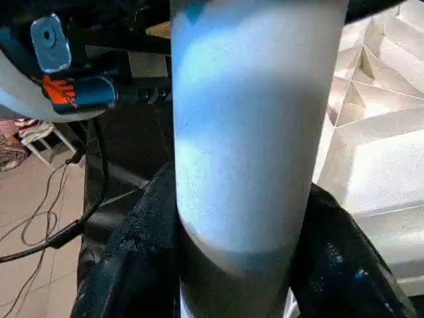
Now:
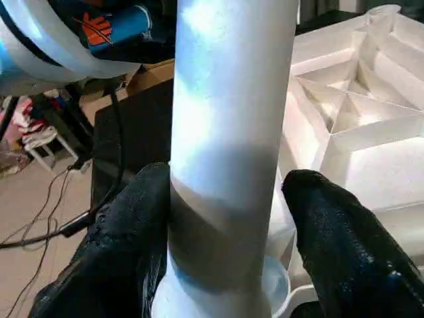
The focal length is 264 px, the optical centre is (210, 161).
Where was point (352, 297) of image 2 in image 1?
on the gripper
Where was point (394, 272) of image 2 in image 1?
on the gripper
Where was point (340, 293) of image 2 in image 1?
on the gripper
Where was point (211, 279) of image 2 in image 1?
out of view
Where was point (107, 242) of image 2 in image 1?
on the gripper
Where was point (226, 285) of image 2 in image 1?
out of view
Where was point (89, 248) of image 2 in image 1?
on the gripper
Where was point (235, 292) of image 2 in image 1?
out of view
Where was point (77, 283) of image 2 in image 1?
on the gripper
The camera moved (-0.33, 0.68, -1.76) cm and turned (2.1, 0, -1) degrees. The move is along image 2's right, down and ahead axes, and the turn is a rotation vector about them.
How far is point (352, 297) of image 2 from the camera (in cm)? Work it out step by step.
Same point in image 1: it moves with the camera, so can't triangulate
Depth ≈ 6.1 cm
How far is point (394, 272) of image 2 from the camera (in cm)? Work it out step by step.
Same point in image 1: it moves with the camera, so can't triangulate
Depth ≈ 5.5 cm
